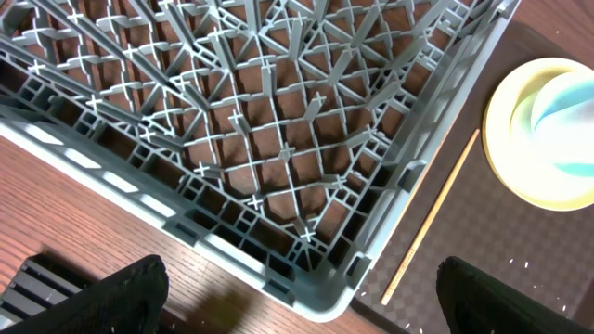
Q1. I need to know which of pixel (529, 23) and pixel (134, 169) is farther from the camera.
1. pixel (134, 169) 2. pixel (529, 23)
A1. 2

Q2. When you look at this photo, can you tell me which of the two, pixel (566, 304) or pixel (70, 149), is positioned farther away from the camera that took it?
1. pixel (70, 149) 2. pixel (566, 304)
A2. 2

Q3. What's the camera depth reading for pixel (458, 318)?
1. 8.4 cm 2. 13.9 cm
A3. 1

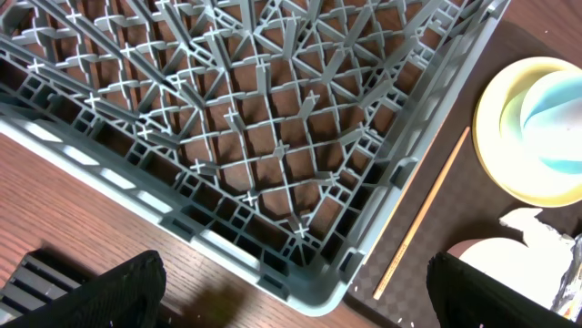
Q4. What's the camera depth reading for pixel (71, 179)?
1. 138.6 cm 2. 16.1 cm 3. 67.7 cm 4. 33.1 cm
A4. 4

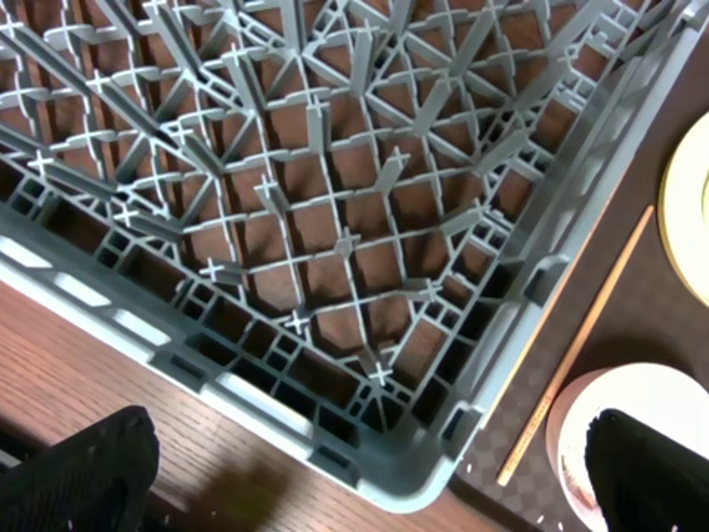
Q5. What's the camera depth reading for pixel (424, 189)?
1. 18.4 cm 2. 35.2 cm 3. 67.1 cm
A5. 2

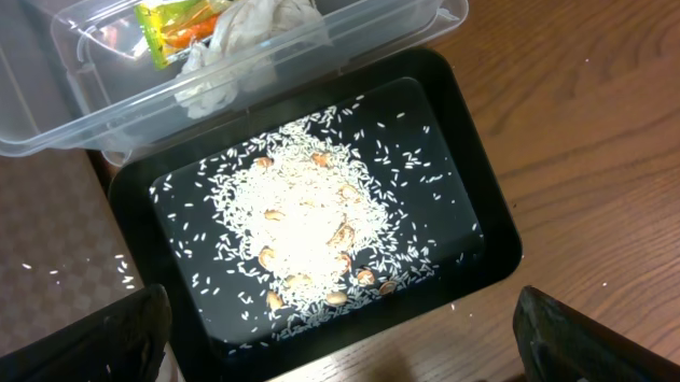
Q6. What's the camera depth reading for pixel (229, 104)?
1. 27.1 cm 2. 15.4 cm 3. 47.7 cm
A6. 1

